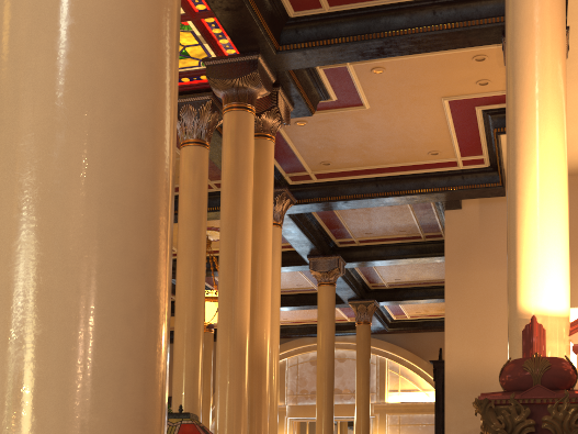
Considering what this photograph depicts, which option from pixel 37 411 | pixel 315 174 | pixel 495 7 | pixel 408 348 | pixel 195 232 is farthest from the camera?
pixel 408 348

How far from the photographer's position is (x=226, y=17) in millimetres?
10111

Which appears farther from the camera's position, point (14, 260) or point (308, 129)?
point (308, 129)

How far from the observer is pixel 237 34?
10.4 meters

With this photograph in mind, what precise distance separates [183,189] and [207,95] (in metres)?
1.13

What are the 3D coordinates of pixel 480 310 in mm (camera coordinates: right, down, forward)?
(3121, 1503, 15444)

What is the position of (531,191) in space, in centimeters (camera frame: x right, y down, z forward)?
(140, -13, 568)

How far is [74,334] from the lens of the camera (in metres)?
1.47

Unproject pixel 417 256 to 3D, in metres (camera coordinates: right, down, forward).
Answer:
(2.53, 0.79, 18.97)

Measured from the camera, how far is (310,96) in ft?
40.0

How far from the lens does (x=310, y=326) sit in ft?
88.4

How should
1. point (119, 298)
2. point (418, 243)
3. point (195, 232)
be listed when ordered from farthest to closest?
point (418, 243) → point (195, 232) → point (119, 298)

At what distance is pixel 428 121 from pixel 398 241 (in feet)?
19.0

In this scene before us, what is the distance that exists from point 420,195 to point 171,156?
45.3 ft

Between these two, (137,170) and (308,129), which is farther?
(308,129)

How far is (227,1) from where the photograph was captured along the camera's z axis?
9.83 meters

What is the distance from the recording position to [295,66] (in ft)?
36.5

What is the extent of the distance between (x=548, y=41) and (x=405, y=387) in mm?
21353

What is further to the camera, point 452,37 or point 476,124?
point 476,124

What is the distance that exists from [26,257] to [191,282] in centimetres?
985

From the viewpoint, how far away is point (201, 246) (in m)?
11.5

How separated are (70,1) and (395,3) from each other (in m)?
9.12

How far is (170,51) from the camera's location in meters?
1.74
